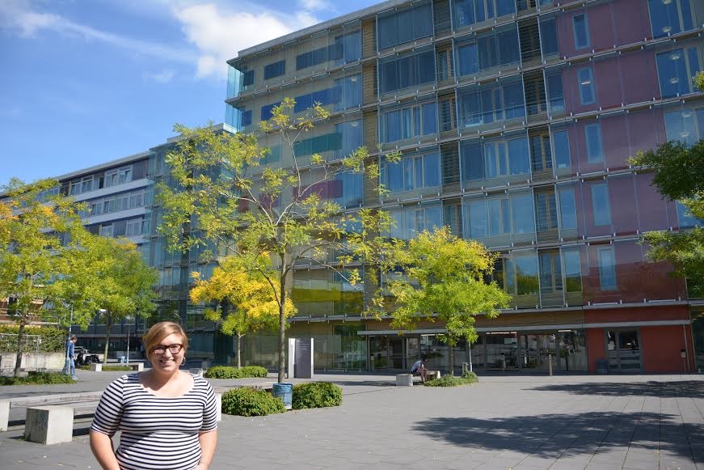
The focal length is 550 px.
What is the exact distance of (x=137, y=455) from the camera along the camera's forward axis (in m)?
3.33

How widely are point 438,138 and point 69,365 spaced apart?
26.7m

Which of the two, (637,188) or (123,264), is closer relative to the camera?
(637,188)

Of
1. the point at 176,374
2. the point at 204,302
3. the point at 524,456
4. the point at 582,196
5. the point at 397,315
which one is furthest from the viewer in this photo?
the point at 204,302

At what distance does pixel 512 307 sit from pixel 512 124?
11.6 metres

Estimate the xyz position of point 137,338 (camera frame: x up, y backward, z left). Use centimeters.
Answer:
(-1172, -6272, 2436)

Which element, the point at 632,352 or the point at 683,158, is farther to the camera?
the point at 632,352

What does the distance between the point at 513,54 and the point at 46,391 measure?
32280mm

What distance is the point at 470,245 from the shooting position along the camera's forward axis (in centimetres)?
2905

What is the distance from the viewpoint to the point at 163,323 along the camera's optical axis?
3.50m

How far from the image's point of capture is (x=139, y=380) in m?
3.45

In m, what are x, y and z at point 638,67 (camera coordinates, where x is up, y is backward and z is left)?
(9.88, -32.69, -16.89)

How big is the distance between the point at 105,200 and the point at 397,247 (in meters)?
60.6

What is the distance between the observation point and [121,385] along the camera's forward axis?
3361mm

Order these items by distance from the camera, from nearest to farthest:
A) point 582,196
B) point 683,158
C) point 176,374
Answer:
1. point 176,374
2. point 683,158
3. point 582,196

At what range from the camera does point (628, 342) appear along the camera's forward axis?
31406 mm

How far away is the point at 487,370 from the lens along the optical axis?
1394 inches

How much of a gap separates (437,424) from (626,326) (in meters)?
22.0

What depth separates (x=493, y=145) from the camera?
36.2 metres

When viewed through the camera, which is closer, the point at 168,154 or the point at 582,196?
the point at 168,154

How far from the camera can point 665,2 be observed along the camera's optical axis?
3228 cm

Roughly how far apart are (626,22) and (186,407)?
37234mm

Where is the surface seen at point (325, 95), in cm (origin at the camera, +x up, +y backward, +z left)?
(1110, -4397, 212)
